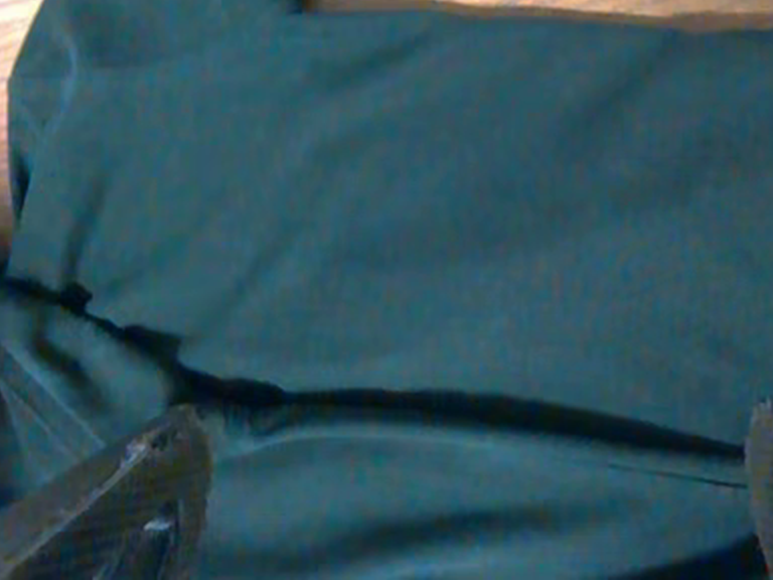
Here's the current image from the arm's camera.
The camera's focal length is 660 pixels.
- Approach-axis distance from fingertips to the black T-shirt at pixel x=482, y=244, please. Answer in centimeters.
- Roughly 18.1 centimeters ahead of the tips.
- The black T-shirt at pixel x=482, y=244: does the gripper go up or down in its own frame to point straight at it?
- It's down in the gripper's frame.
